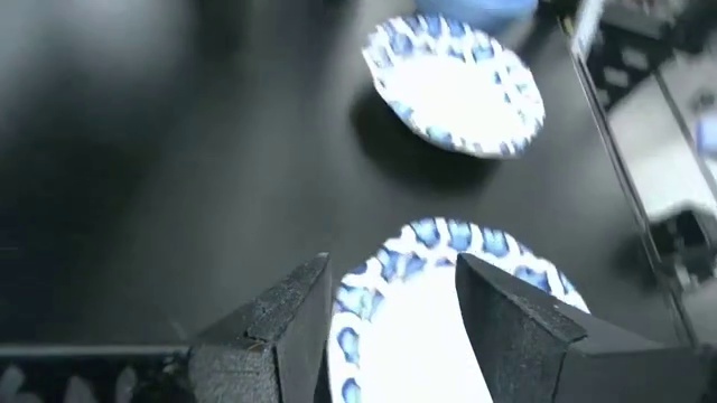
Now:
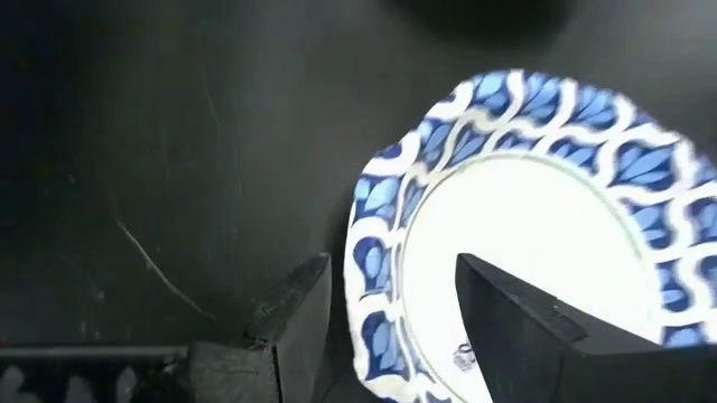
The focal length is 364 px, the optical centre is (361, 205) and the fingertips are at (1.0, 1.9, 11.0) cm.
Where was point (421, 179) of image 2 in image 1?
[381, 289]
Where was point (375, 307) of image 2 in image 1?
[350, 373]
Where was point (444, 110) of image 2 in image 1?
[395, 244]
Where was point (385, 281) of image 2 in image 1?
[356, 357]
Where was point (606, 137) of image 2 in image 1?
[505, 262]
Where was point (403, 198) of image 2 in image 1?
[369, 301]
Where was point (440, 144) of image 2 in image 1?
[394, 265]
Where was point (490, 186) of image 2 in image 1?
[430, 294]
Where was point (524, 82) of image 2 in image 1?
[447, 226]
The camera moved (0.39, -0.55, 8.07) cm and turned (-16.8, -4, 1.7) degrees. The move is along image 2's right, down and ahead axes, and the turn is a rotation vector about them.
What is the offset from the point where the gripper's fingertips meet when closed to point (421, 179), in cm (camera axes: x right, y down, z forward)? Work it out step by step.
Same point in image 1: (381, 289)
Lens distortion: small
Corrected for the turn = (381, 289) rotated by (16.8, 4, -1.7) degrees = (407, 180)
Parallax in x = 407 - 421 = -14 px
Pixels from centre = 407 - 361 = 46 px
Depth = (focal length × move right - pixels from centre × move ahead) / parallax = (364 × 0.39 - 46 × 8.07) / (-14) = (141.96 - 371.22) / (-14) = -229.26 / (-14) = 16.4 cm
Right of the camera = (x - centre x) × depth / focal length = (421 - 361) × 16.4 / 364 = 2.7 cm
Down from the camera = (y - centre y) × depth / focal length = (179 - 205) × 16.4 / 364 = -1.2 cm
Offset = (right, down, depth) - fingertips = (2.7, -1.2, 16.4) - (1.0, 1.9, 11.0) = (1.7, -3.1, 5.4) cm
Would the fingertips close on that exact spot? no
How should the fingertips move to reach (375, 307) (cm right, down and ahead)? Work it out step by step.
Same point in image 1: (350, 373)
Lens distortion: small
Corrected for the turn = (350, 373) rotated by (16.8, 4, -1.7) degrees = (379, 256)
Parallax in y = 256 - 307 = -51 px
Pixels from centre = 256 - 205 = 51 px
Depth = (focal length × move down - pixels from centre × move ahead) / parallax = (364 × (-0.55) - 51 × 8.07) / (-51) = (-200.2 - 411.57) / (-51) = -611.77 / (-51) = 12.0 cm
Right of the camera = (x - centre x) × depth / focal length = (375 - 361) × 12.0 / 364 = 0.5 cm
Down from the camera = (y - centre y) × depth / focal length = (307 - 205) × 12.0 / 364 = 3.4 cm
Offset = (right, down, depth) - fingertips = (0.5, 3.4, 12.0) - (1.0, 1.9, 11.0) = (-0.5, 1.5, 1.0) cm
Would the fingertips close on that exact spot? maybe
